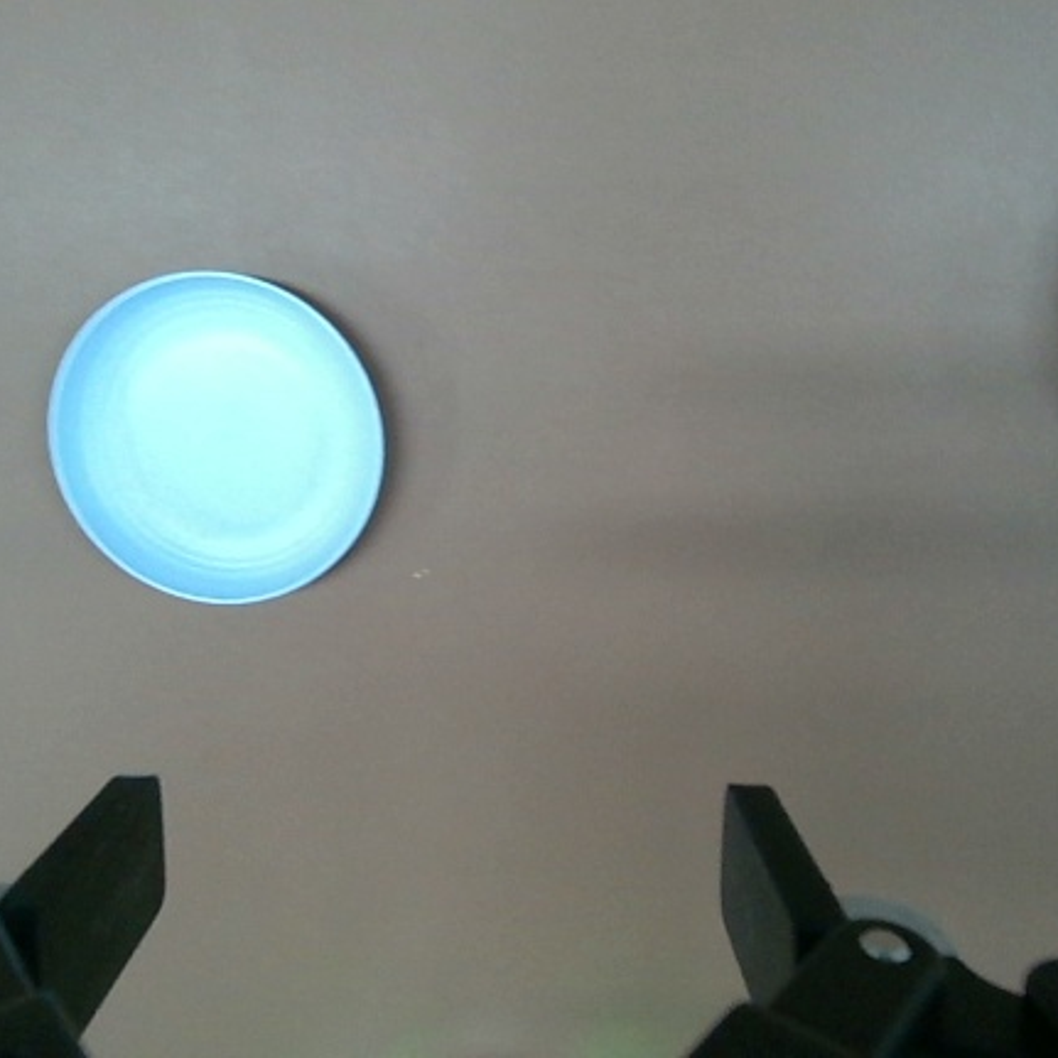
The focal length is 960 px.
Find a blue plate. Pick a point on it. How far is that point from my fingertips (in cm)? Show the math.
Where the fingertips would meet: at (443, 839), depth ≈ 16.4 cm
Blue plate: at (214, 413), depth ≈ 57.6 cm
Forward = object depth − fingertip depth = 57.6 − 16.4 = 41.2 cm
Right of the fingertips ≈ -16.4 cm
Down from the fingertips ≈ -10.2 cm
Straight-line distance = √(forward² + right² + down²) = √(41.2² + (-16.4)² + (-10.2)²) = 45.5 cm
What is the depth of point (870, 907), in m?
0.633
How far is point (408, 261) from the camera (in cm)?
55.8
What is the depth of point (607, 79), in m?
0.533
